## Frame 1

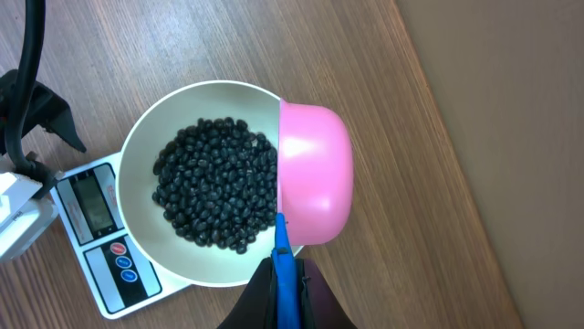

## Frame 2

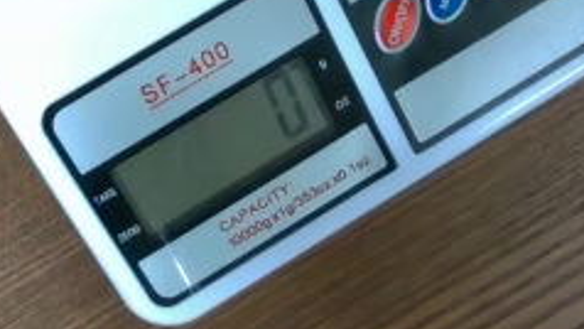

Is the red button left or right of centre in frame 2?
Right
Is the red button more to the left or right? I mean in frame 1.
Left
